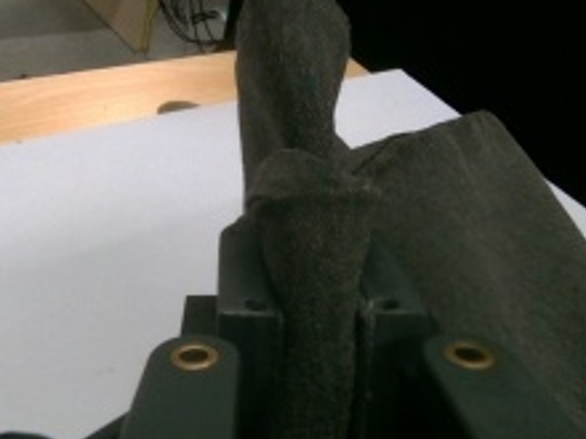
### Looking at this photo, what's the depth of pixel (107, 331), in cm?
In camera coordinates, pixel (107, 331) has a depth of 27.8 cm.

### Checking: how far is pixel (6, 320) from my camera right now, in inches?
The range from the camera to pixel (6, 320) is 10.4 in.

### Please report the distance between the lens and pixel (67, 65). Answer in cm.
The camera sees pixel (67, 65) at a depth of 151.7 cm.

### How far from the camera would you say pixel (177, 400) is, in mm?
From where the picture was taken, pixel (177, 400) is about 63 mm away.

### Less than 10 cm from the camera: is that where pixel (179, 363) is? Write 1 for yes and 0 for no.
1

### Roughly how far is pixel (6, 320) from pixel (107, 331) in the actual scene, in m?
The straight-line distance between pixel (6, 320) and pixel (107, 331) is 0.048 m.

